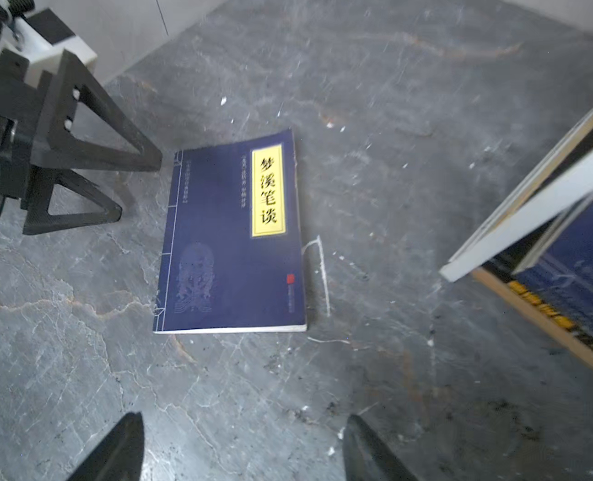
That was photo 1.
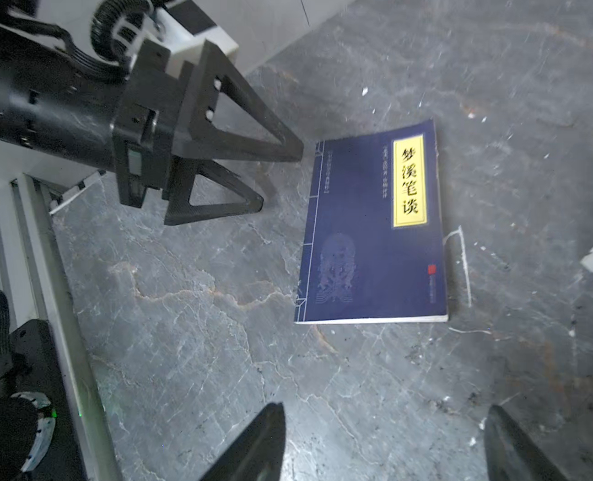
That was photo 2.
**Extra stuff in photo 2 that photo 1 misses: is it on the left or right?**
left

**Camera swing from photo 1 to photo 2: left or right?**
left

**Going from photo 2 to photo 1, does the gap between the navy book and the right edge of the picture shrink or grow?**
grow

